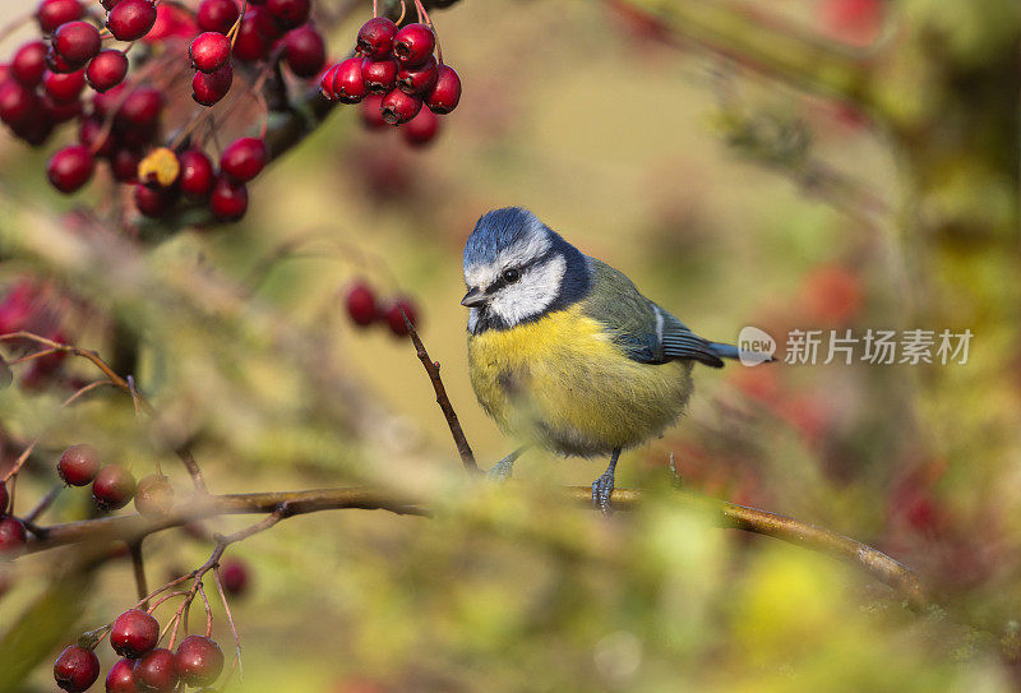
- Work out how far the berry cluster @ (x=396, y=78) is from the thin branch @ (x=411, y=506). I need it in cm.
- 12.1 centimeters
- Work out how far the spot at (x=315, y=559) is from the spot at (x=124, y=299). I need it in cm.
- 13.8 centimeters
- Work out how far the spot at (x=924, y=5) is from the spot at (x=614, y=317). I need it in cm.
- 18.4 centimeters
